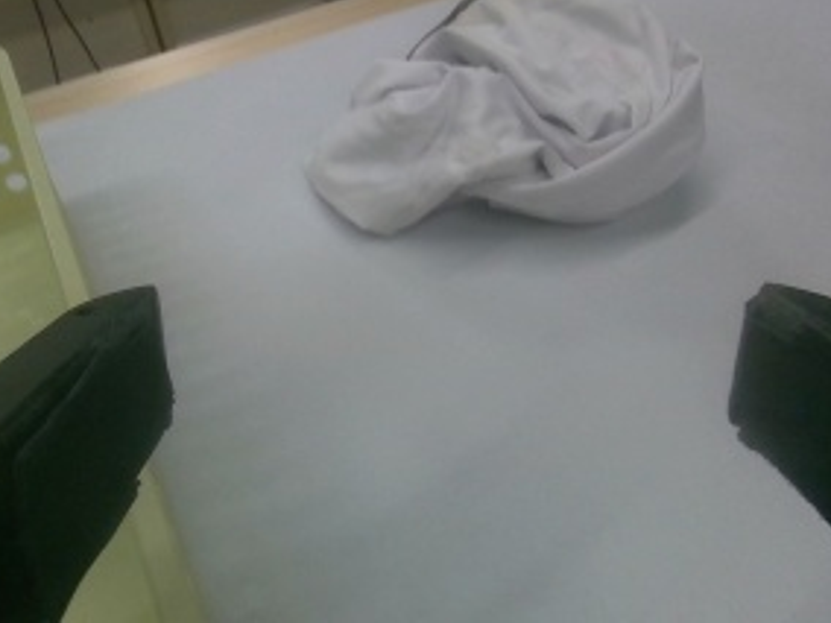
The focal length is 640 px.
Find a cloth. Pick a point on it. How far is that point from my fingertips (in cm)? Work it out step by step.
Where the fingertips would meet: pixel (440, 314), depth ≈ 11.4 cm
Cloth: pixel (528, 109), depth ≈ 27.1 cm
Forward = object depth − fingertip depth = 27.1 − 11.4 = 15.7 cm
Right of the fingertips ≈ 5.1 cm
Down from the fingertips ≈ -7.7 cm
Straight-line distance = √(forward² + right² + down²) = √(15.7² + 5.1² + (-7.7)²) = 18.2 cm
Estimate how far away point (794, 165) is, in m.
0.312
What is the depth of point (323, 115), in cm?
37.5
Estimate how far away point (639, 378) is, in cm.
22.6
